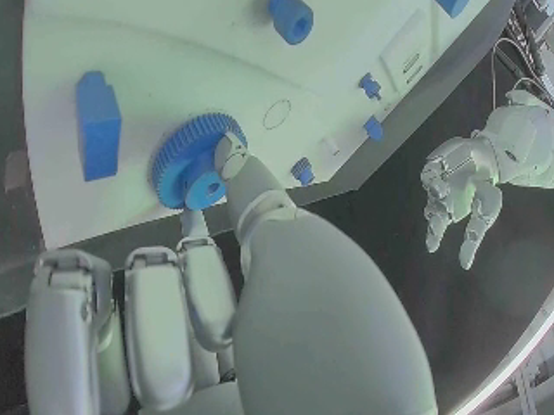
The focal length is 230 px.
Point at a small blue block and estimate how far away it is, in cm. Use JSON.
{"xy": [97, 116], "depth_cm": 5.5}
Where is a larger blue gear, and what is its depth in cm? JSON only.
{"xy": [179, 168], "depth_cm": 11.9}
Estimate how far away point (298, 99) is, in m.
0.159
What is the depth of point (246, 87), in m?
0.119
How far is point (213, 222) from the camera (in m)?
0.252
